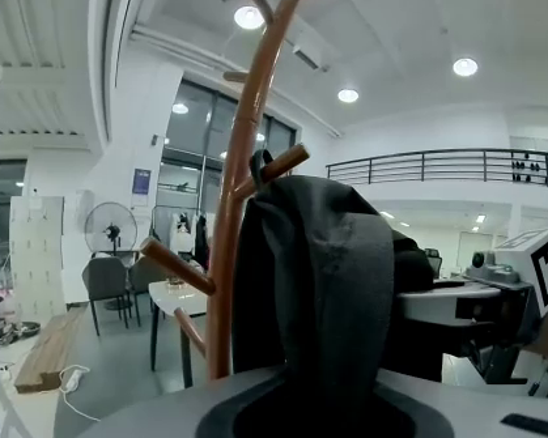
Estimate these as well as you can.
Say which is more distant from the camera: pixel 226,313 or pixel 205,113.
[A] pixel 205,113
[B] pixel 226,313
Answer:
[A] pixel 205,113
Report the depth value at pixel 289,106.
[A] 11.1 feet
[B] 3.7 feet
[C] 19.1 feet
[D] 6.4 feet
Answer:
[C] 19.1 feet
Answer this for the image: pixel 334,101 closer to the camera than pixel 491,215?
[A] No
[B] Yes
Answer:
[A] No
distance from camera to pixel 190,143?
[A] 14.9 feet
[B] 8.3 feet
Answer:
[A] 14.9 feet
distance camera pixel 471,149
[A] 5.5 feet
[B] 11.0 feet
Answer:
[B] 11.0 feet
